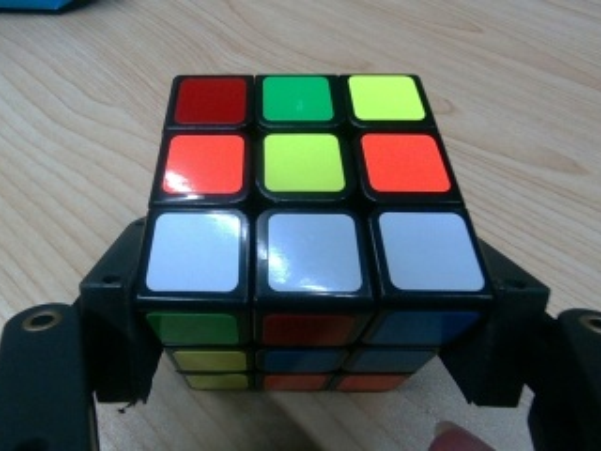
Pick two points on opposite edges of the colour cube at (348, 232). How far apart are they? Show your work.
Physical span ~ 4.8 cm
Edge pixels: (145, 232), (472, 232)
Span in pixels = 472 - 145 = 327 px
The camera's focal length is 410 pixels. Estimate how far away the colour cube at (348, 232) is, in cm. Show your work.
Distance = focal length * physical span / span in pixels = 410 * 4.8 / 327 = 6.0 cm
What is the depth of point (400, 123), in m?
0.07
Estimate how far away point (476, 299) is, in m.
0.06
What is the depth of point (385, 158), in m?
0.07
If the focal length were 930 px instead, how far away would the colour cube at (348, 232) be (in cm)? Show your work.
Distance = focal length * physical span / span in pixels = 930 * 4.8 / 327 = 13.7 cm
